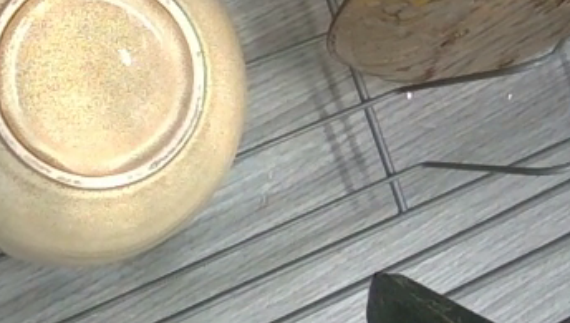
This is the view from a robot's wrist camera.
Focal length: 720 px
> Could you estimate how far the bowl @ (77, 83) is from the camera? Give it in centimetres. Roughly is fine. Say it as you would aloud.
eighteen centimetres
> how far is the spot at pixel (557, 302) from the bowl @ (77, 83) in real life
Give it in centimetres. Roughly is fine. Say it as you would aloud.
twenty-six centimetres
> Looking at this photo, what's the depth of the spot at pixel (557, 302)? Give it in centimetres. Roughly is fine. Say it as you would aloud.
thirty-five centimetres
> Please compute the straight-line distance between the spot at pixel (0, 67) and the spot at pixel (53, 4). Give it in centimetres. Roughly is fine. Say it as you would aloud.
two centimetres
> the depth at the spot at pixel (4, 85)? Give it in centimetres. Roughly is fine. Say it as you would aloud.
eighteen centimetres
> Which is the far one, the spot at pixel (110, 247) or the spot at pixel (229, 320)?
the spot at pixel (229, 320)
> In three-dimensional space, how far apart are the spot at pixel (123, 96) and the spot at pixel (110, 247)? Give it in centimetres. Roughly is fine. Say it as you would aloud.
four centimetres
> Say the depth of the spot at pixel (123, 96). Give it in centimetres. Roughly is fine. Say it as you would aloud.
nineteen centimetres
